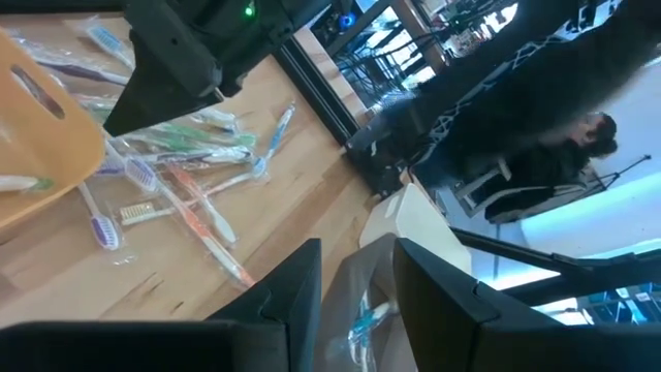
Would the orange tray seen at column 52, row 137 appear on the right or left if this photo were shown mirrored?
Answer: right
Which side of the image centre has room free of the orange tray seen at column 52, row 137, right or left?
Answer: right
